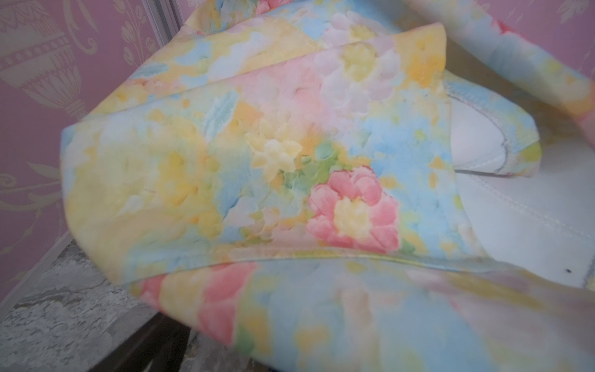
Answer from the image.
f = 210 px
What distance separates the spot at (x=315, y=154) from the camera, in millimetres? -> About 94 millimetres.
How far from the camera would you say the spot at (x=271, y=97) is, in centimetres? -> About 10.0 centimetres.
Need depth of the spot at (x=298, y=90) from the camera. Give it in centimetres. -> About 10.0 centimetres.
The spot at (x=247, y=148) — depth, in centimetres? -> About 9.5 centimetres.
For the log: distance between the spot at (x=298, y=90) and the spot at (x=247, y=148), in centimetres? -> About 3.6 centimetres.
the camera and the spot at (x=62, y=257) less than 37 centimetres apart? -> Yes.
